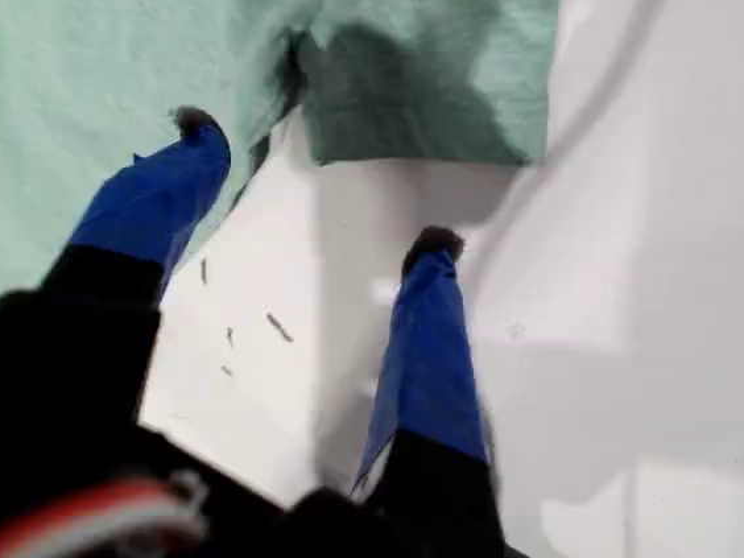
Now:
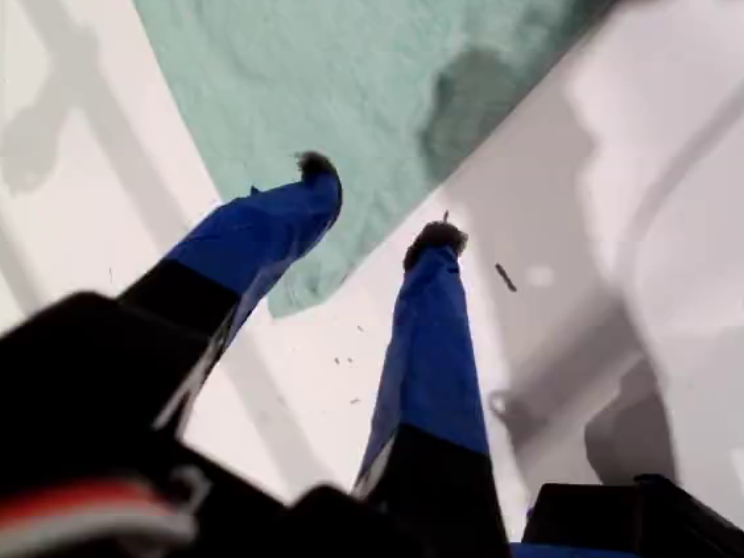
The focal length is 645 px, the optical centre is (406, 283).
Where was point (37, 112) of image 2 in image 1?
out of view
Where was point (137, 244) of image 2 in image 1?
out of view
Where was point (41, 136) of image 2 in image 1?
out of view
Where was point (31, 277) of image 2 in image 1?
out of view
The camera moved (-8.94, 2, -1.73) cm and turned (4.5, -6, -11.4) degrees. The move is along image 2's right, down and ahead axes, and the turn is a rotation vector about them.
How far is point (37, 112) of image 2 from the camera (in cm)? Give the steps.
Same point in image 1: out of view, so can't triangulate
Estimated depth ≈ 40.8 cm
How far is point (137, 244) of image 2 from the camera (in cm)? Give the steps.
Same point in image 1: out of view, so can't triangulate
Estimated depth ≈ 40.4 cm
